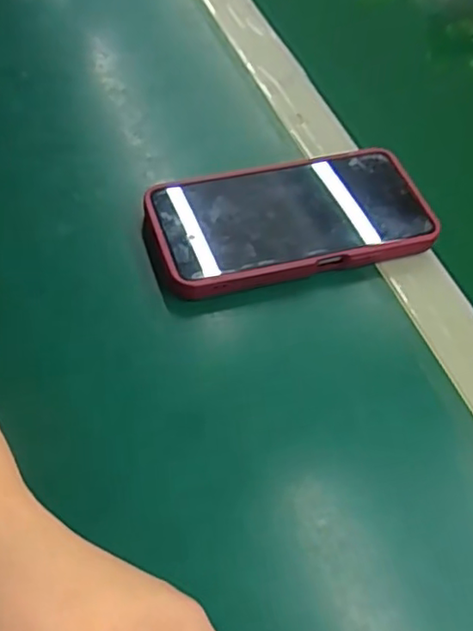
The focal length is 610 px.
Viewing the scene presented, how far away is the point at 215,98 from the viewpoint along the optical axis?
0.45 m

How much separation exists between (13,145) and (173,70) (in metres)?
0.14

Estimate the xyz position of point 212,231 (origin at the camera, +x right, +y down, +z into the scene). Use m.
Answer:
(-0.014, -0.048, 0.360)

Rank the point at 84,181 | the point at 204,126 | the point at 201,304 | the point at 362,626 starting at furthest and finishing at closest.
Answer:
the point at 204,126 > the point at 84,181 > the point at 201,304 > the point at 362,626

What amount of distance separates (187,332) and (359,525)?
5.47 inches

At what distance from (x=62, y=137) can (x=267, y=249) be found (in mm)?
164

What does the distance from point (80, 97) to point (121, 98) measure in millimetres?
29

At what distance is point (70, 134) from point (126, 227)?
3.63 inches

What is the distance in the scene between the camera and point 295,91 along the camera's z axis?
45.8 centimetres

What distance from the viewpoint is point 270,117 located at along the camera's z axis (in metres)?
0.44

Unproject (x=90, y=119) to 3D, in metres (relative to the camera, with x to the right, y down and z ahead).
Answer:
(-0.100, -0.133, 0.419)

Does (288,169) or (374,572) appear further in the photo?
(288,169)

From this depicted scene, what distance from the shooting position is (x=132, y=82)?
1.474ft

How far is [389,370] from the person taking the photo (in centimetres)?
33.8

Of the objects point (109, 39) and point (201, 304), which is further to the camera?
point (109, 39)

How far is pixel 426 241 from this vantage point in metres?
0.37

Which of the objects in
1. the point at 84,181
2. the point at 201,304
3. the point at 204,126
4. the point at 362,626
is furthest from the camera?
the point at 204,126

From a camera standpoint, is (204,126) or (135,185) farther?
(204,126)

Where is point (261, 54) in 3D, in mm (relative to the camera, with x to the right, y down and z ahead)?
(17, -197, 480)

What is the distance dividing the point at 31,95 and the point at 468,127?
51.4 cm

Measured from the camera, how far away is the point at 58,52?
0.45m

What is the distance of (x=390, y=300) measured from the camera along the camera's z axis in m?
0.36

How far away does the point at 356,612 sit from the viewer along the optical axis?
0.26 meters
